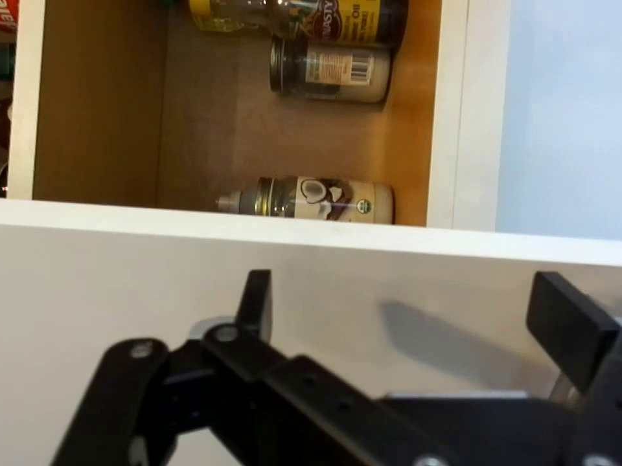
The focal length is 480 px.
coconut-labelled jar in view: Y
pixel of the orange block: No orange block in view
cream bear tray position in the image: Cream bear tray not found
